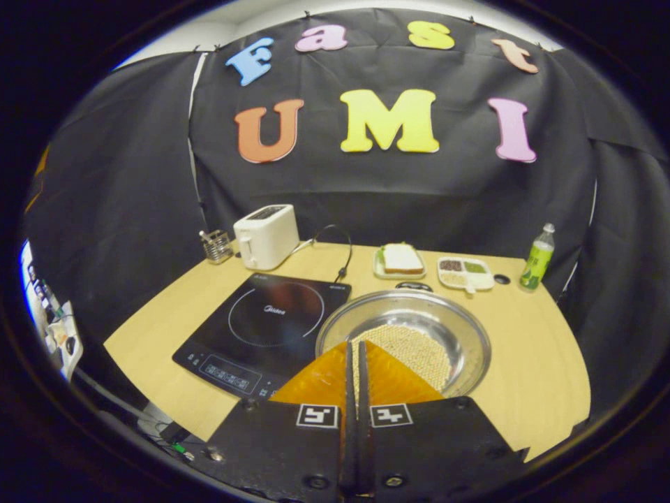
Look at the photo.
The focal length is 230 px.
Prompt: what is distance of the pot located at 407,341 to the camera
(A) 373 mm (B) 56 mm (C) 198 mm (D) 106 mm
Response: (A)

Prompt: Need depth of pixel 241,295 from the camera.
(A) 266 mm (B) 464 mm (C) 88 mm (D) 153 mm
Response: (B)

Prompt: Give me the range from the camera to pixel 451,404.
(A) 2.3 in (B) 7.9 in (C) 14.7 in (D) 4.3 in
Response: (A)

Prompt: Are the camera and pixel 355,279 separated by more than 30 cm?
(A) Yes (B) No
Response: (A)

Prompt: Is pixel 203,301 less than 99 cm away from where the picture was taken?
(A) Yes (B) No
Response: (A)

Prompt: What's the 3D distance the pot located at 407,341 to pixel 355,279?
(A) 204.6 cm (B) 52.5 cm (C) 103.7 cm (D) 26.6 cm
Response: (D)

